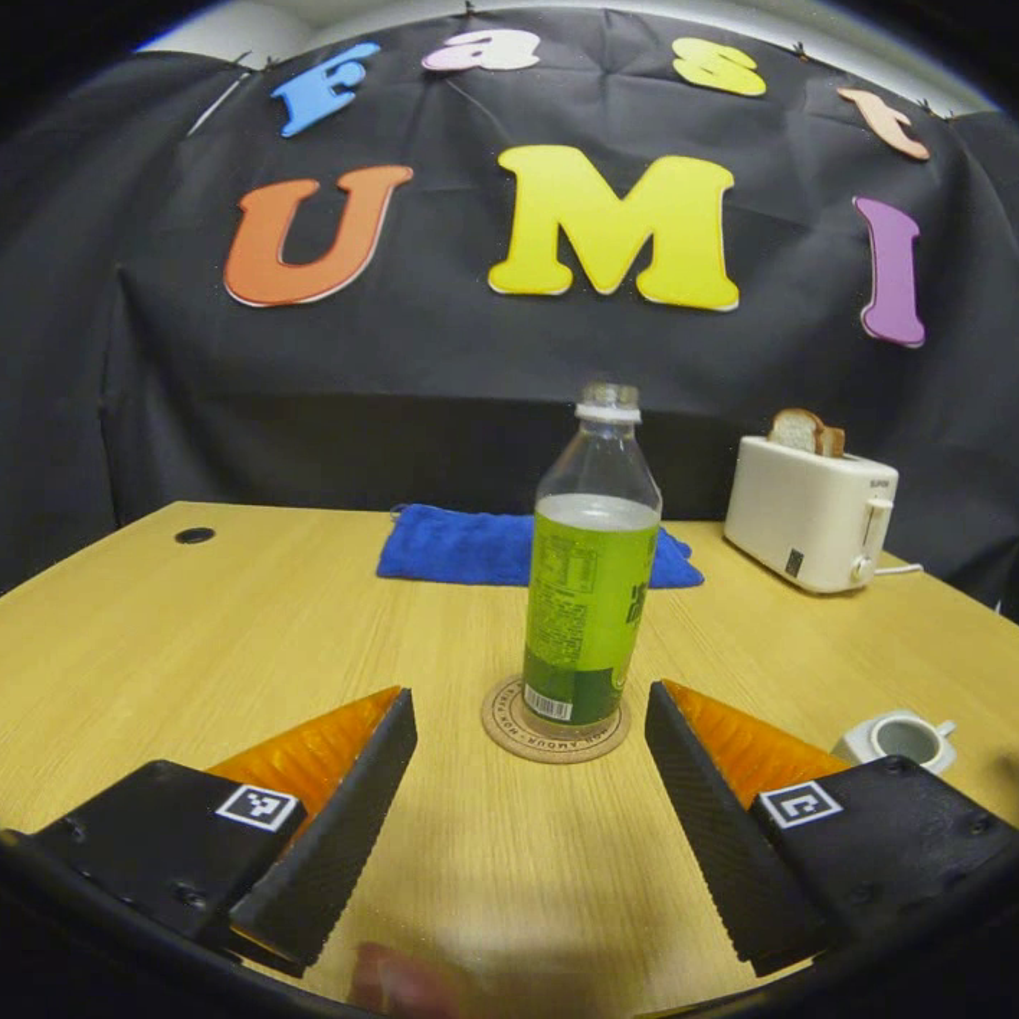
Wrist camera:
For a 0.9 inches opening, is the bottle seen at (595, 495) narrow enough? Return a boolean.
false
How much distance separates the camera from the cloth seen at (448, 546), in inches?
~18.6 inches
